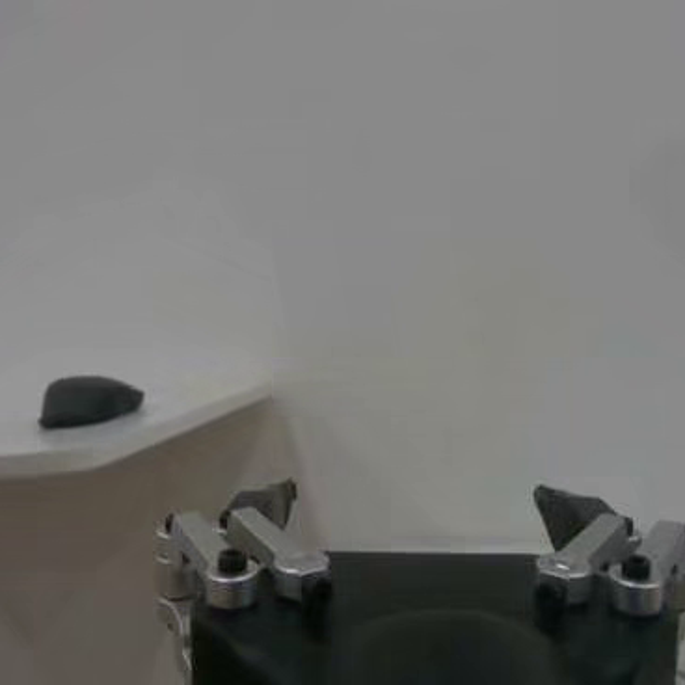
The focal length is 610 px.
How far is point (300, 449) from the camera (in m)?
0.73
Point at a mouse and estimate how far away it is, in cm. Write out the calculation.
Pixel: (90, 399)
Edges: (42, 406), (143, 394)
Apparent span = √((143 − 42)² + (406 − 394)²) = 102 px
Actual span ≈ 8.6 cm
Distance from the camera = focal length × actual span ÷ apparent span = 610 × 8.6 ÷ 102 = 51.4 cm
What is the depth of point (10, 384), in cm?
78.2
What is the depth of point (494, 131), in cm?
65.7
